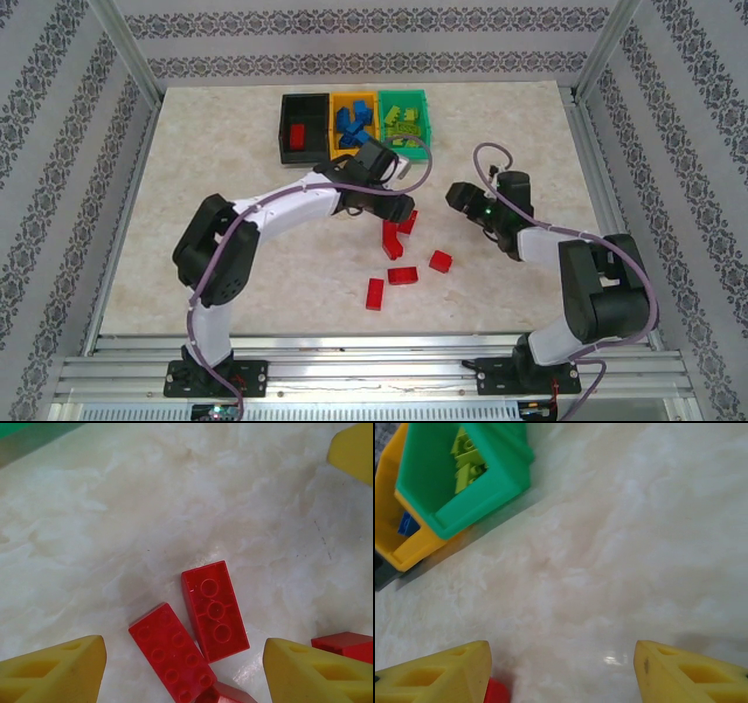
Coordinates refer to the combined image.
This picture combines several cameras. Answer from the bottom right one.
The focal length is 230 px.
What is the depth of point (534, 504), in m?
0.214
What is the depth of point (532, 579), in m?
0.194
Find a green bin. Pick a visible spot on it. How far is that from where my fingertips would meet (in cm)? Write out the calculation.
Where the fingertips would meet: pixel (563, 652), depth ≈ 9.3 cm
Green bin: pixel (500, 484), depth ≈ 18.9 cm
Ahead = object depth - fingertip depth = 18.9 - 9.3 = 9.6 cm
Right of the fingertips ≈ -5.1 cm
Down from the fingertips ≈ -10.2 cm
Distance = sqrt(ahead^2 + right^2 + down^2) = sqrt(9.6^2 + (-5.1)^2 + (-10.2)^2) = 14.9 cm
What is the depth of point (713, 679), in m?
0.069
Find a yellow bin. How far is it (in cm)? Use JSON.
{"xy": [398, 548], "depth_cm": 29.8}
